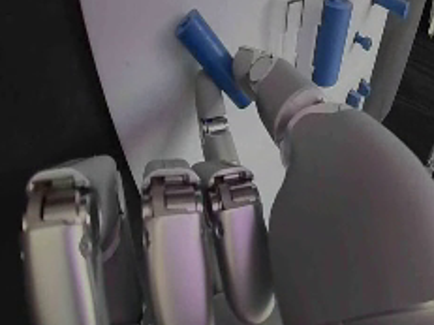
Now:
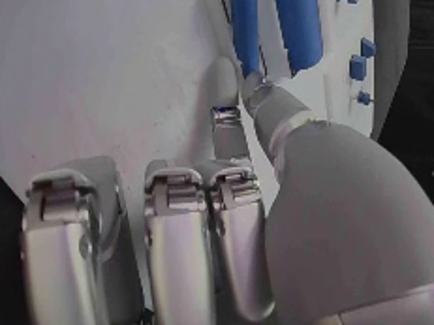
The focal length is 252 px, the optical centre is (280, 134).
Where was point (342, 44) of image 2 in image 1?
[347, 77]
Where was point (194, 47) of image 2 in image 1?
[255, 38]
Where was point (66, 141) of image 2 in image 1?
[154, 66]
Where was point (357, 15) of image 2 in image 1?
[364, 60]
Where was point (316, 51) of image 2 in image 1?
[332, 77]
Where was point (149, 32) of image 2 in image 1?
[232, 14]
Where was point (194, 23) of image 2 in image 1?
[260, 21]
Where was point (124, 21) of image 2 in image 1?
out of view
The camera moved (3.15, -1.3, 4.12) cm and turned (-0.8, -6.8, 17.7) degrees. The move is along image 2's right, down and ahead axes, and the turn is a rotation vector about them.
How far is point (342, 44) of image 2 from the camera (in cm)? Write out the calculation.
Match in image 1: (347, 77)
Lens distortion: too large to triangulate
Depth by eye ≈ 26.3 cm
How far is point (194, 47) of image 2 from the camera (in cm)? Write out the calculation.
Match in image 1: (255, 38)
Lens distortion: too large to triangulate
Depth by eye ≈ 12.3 cm
